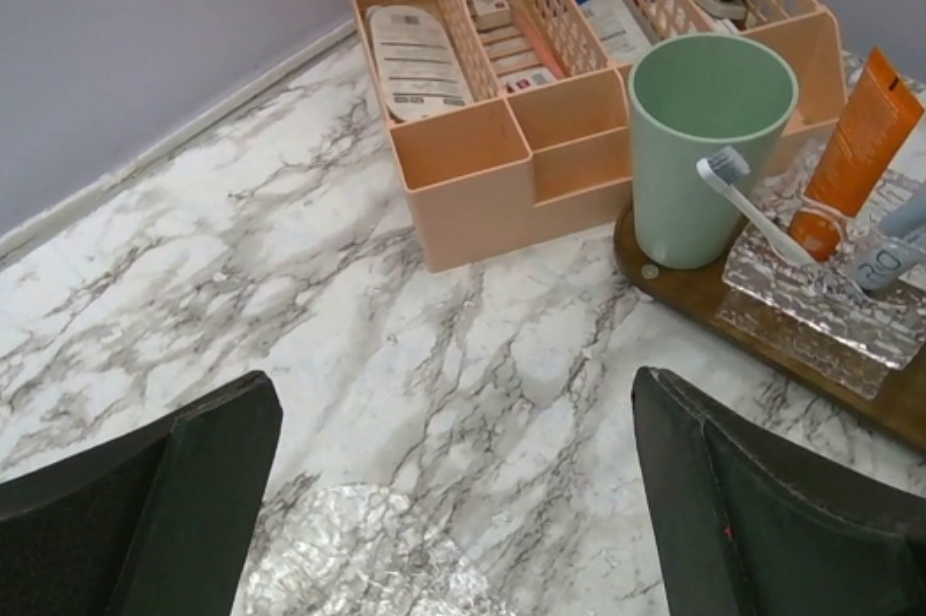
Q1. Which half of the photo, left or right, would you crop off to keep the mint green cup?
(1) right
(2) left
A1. (2) left

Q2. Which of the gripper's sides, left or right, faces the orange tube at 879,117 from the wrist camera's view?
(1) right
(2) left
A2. (1) right

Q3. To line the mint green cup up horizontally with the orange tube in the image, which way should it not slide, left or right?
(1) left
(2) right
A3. (1) left

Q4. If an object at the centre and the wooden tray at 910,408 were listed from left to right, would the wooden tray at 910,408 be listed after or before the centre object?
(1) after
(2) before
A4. (1) after

